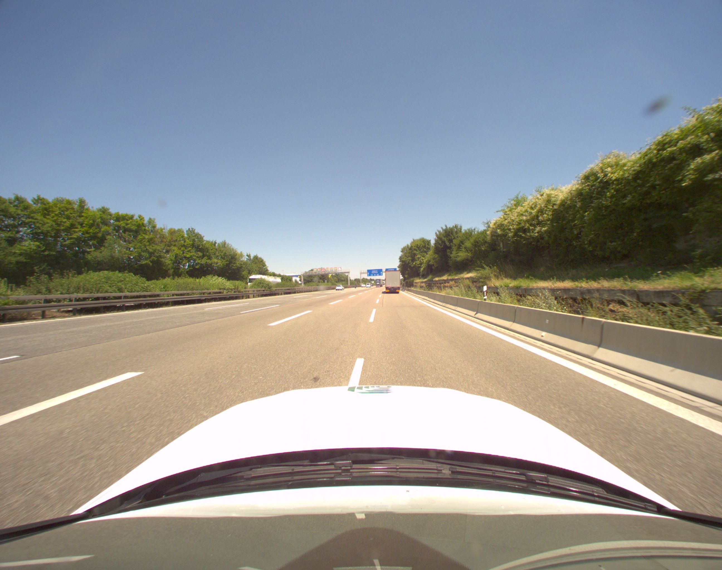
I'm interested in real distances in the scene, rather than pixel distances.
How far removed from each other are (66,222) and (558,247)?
52.4 metres

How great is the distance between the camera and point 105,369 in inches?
203

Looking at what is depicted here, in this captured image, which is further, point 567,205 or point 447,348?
point 567,205

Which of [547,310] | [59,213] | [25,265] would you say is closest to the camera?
[547,310]

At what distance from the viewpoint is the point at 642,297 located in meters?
6.04

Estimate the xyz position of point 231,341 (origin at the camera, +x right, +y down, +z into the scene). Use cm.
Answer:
(-383, 163, 769)

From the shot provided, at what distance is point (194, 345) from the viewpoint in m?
7.16

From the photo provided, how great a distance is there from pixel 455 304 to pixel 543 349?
10.1m

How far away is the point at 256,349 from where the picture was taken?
6.66 meters

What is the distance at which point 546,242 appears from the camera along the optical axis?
12.1 metres

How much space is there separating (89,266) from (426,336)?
50281mm

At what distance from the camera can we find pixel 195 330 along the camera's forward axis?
380 inches

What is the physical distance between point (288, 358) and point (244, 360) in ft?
2.89

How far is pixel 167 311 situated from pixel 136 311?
6.32 feet

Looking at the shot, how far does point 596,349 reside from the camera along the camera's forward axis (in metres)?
5.46

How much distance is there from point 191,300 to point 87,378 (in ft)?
76.5

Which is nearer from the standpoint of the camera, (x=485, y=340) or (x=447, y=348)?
(x=447, y=348)

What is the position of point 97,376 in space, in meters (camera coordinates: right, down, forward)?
(-4.71, 1.62, 4.73)

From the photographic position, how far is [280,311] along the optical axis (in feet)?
54.6

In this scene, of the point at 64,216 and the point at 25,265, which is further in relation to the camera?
the point at 64,216

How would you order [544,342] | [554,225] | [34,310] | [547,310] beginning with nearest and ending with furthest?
1. [544,342]
2. [547,310]
3. [554,225]
4. [34,310]

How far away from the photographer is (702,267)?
6.02m

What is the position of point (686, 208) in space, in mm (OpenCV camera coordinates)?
(8073, -1877, 6807)
